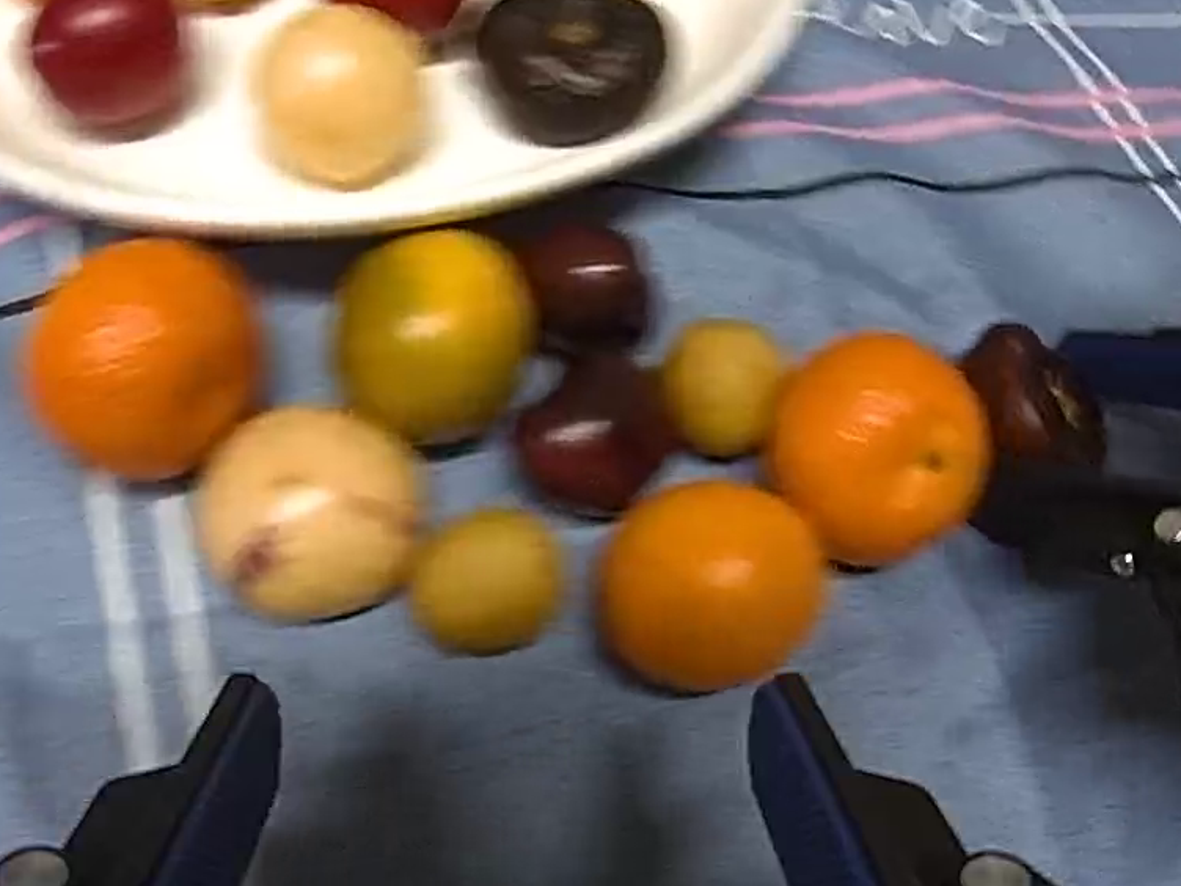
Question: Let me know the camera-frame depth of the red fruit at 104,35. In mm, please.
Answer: ~187 mm

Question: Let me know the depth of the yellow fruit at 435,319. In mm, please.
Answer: ~171 mm

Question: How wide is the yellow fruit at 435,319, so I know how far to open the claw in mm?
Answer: ~37 mm

